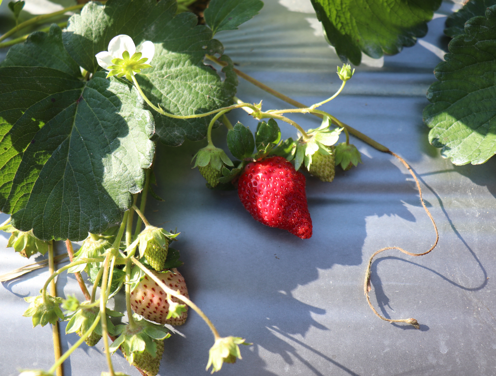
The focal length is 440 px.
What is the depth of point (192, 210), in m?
0.21
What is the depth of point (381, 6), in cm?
23.0
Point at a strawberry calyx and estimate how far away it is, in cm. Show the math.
Pixel: (138, 338)
Edges: (109, 346), (167, 330)
Size in pixels = √((167 - 109)² + (346 - 330)²) = 60 px
True size ≈ 2.4 cm
Distance from the camera = focal length × true size / size in pixels = 440 × 2.4 / 60 = 17.6 cm
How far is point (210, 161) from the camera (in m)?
0.19
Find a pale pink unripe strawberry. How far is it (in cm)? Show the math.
Pixel: (158, 297)
Edges: (138, 313), (183, 279)
Size in pixels = √((183 - 138)² + (313 - 279)²) = 56 px
True size ≈ 2.4 cm
Distance from the camera = focal length × true size / size in pixels = 440 × 2.4 / 56 = 18.9 cm
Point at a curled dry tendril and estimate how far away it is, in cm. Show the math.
Pixel: (372, 256)
Edges: (384, 320), (412, 170)
Size in pixels = √((412 - 384)² + (320 - 170)²) = 153 px
True size ≈ 6.8 cm
Distance from the camera = focal length × true size / size in pixels = 440 × 6.8 / 153 = 19.6 cm
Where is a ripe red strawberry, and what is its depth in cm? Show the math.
Pixel: (276, 196)
Edges: (248, 163), (310, 236)
Size in pixels = √((310 - 248)² + (236 - 163)²) = 96 px
True size ≈ 4.2 cm
Distance from the camera = focal length × true size / size in pixels = 440 × 4.2 / 96 = 19.2 cm
